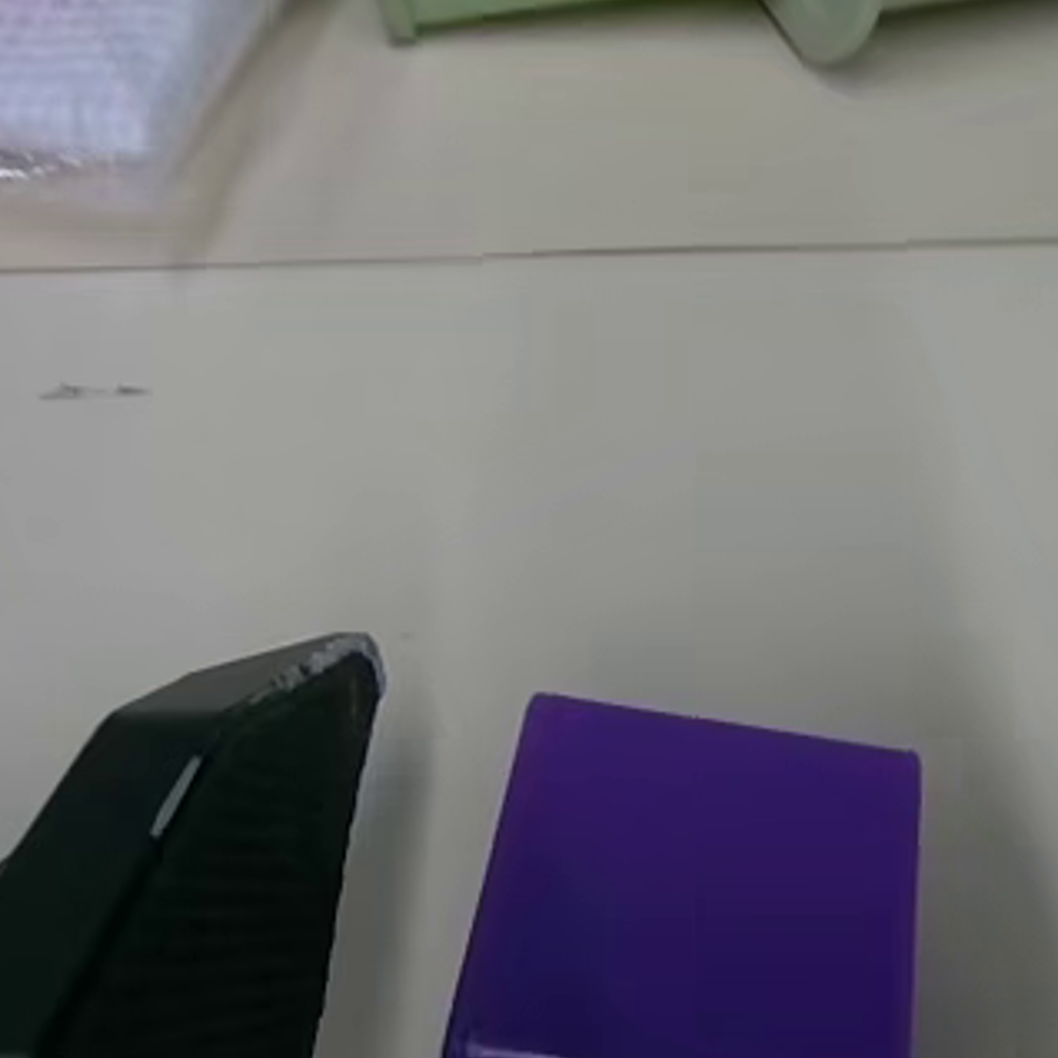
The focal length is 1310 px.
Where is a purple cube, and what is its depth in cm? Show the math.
Position in the image: (690, 963)
Opposite edges: (470, 936), (914, 1007)
Size in pixels = √((914 - 470)² + (1007 - 936)²) = 450 px
Real size ≈ 3.0 cm
Distance = focal length · real size / size in pixels = 1310 · 3.0 / 450 = 8.7 cm
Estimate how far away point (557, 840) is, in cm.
9.2
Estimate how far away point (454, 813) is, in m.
0.125
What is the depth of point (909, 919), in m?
0.091
